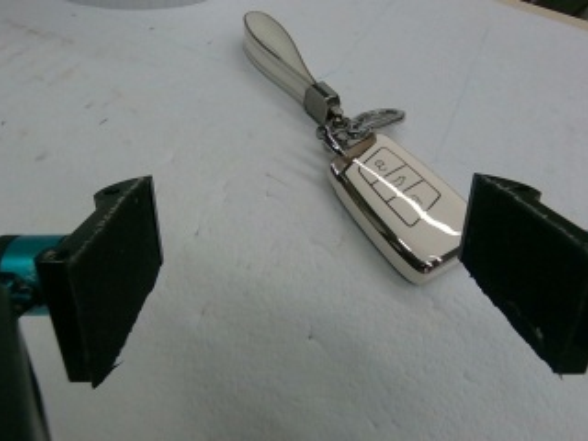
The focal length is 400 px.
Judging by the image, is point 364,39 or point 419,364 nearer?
point 419,364

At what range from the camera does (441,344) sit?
5.46 inches

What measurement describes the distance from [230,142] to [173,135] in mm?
27

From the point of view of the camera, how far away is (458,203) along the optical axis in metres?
0.160

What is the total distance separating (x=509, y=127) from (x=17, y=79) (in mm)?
259

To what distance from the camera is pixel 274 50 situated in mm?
209

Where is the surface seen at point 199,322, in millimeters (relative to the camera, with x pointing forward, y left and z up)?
(133, 32, -34)

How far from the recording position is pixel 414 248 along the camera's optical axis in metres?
0.148

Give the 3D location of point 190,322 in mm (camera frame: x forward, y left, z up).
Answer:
(132, 35, -34)

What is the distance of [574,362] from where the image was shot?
7.7cm

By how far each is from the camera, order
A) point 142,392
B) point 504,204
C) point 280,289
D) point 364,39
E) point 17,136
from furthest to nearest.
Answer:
point 364,39 → point 17,136 → point 280,289 → point 142,392 → point 504,204

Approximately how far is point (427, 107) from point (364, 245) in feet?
0.344

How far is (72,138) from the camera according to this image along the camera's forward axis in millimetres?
176

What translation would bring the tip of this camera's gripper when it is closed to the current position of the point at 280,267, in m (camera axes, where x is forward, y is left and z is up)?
(0.037, 0.010, -0.011)

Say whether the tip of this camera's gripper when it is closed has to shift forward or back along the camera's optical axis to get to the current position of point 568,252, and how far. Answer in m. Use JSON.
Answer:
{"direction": "back", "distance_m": 0.038}

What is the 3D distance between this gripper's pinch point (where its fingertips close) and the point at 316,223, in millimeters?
52

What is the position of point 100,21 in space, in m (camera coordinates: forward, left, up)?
(0.239, 0.119, 0.122)

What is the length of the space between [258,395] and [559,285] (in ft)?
0.282

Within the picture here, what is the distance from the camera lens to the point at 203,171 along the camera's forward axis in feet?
0.569

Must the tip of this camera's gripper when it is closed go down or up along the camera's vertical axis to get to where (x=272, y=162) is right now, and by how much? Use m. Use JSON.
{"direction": "up", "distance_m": 0.033}

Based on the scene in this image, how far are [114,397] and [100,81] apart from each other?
0.524 feet

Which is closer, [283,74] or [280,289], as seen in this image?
[280,289]

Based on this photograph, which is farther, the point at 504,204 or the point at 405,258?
the point at 405,258

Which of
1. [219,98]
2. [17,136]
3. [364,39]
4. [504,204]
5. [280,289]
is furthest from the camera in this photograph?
[364,39]

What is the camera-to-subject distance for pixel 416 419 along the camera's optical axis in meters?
0.123

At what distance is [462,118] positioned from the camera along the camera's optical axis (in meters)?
0.219

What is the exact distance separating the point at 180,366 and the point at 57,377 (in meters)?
0.036
